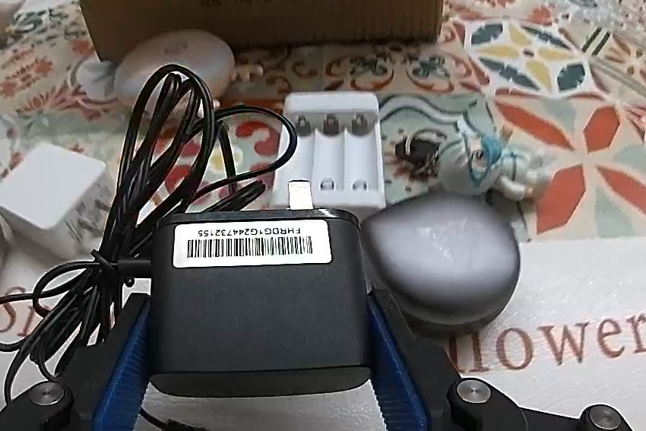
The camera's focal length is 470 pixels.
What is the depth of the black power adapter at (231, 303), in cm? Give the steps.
True size ≈ 4.9 cm
Edge pixels: (150, 305), (367, 302)
Apparent size = sqrt((367 - 150)^2 + (305 - 302)^2) = 217 px
Depth = focal length * true size / apparent size = 470 * 4.9 / 217 = 10.6 cm
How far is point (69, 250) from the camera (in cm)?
19.5
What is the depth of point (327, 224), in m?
0.110
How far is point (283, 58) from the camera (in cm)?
28.7
